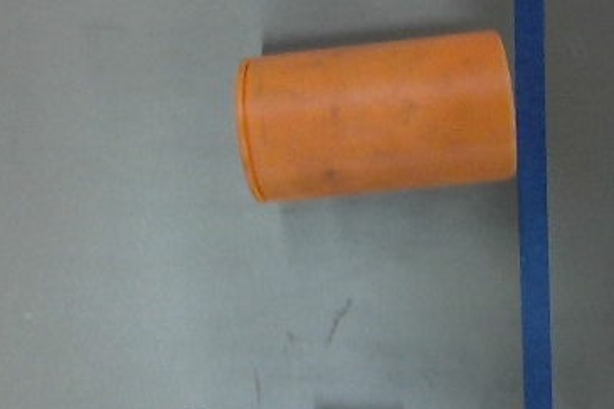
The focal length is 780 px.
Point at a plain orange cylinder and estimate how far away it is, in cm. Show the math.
Pixel: (414, 113)
Endpoints: (239, 132), (512, 103)
Span in pixels = sqrt((512 - 239)^2 + (132 - 103)^2) = 275 px
Real span: about 7.9 cm
Depth = focal length * real span / span in pixels = 780 * 7.9 / 275 = 22.4 cm
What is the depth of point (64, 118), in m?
0.271
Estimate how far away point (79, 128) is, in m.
0.271
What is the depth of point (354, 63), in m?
0.229
